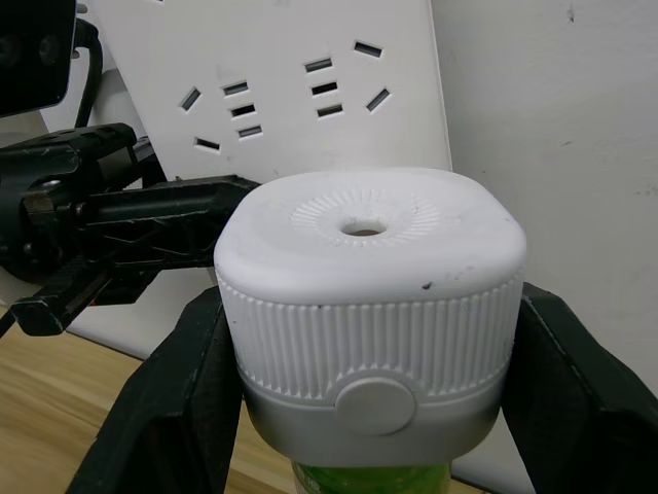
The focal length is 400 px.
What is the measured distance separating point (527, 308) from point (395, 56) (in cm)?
7.5

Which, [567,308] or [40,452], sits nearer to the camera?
[567,308]

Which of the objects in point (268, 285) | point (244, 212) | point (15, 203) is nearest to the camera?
point (268, 285)

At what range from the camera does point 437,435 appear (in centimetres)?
7.0

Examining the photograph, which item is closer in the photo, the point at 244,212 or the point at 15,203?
the point at 244,212

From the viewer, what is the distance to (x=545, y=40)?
0.141 meters

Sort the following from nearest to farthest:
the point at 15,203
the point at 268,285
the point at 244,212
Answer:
1. the point at 268,285
2. the point at 244,212
3. the point at 15,203

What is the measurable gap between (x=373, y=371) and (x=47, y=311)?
89 millimetres

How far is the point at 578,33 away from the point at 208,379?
16.0 centimetres

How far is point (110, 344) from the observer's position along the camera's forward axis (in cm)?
42.6

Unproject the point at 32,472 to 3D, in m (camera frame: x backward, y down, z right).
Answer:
(-0.325, 0.184, -0.244)

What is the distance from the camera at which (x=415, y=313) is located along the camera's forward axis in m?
0.060

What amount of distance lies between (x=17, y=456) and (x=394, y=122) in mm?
416

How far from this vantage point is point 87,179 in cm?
12.5

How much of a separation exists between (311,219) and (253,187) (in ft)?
0.152

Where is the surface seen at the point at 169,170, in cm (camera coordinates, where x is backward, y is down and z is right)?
(-13.7, -2.6, -5.5)

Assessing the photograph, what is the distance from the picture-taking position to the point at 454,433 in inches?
2.77

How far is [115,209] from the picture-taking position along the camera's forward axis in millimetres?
117

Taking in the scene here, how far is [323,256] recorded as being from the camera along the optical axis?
0.063 m

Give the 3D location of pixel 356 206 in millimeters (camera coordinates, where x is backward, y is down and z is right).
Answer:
(-85, -9, 6)

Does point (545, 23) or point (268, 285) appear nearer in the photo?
point (268, 285)

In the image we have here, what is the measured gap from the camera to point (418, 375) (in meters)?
0.064

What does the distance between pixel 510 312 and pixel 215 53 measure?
104 mm
